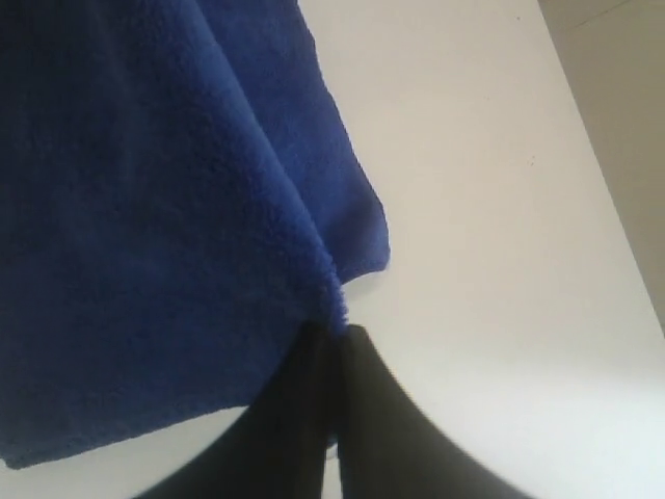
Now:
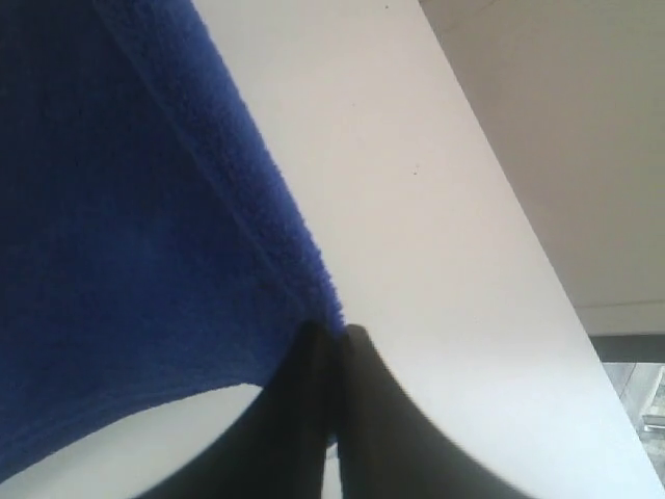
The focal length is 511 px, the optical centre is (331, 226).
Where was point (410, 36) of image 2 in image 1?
[535, 48]
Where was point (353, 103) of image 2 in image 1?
[489, 100]
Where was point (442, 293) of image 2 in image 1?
[550, 272]
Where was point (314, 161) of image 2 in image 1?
[458, 145]
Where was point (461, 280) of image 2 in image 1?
[566, 264]
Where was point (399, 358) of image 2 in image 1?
[515, 319]
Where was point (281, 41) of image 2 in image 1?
[438, 42]
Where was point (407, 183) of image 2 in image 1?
[527, 174]
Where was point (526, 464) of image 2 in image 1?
[610, 431]
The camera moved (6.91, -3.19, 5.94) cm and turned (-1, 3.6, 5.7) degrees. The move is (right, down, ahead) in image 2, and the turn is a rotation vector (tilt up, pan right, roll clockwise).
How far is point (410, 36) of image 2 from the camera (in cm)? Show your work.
Match in image 1: (535, 48)
Lens distortion: small
Corrected for the turn = (535, 48) rotated by (1, -3.6, -5.7) degrees = (481, 24)
Disparity in x = 481 - 410 = 71 px
Pixels from centre = 481 - 331 = 150 px
Depth = (focal length * move right - pixels from centre * move ahead) / disparity = (511 * 6.91 - 150 * 5.94) / 71 = (3531.01 - 891) / 71 = 2640.01 / 71 = 37.2 cm
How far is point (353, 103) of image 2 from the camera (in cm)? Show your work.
Match in image 1: (489, 100)
Lens distortion: small
Corrected for the turn = (489, 100) rotated by (1, -3.6, -5.7) degrees = (442, 79)
Disparity in x = 442 - 353 = 89 px
Pixels from centre = 442 - 331 = 111 px
Depth = (focal length * move right - pixels from centre * move ahead) / disparity = (511 * 6.91 - 111 * 5.94) / 89 = (3531.01 - 659.34) / 89 = 2871.67 / 89 = 32.3 cm
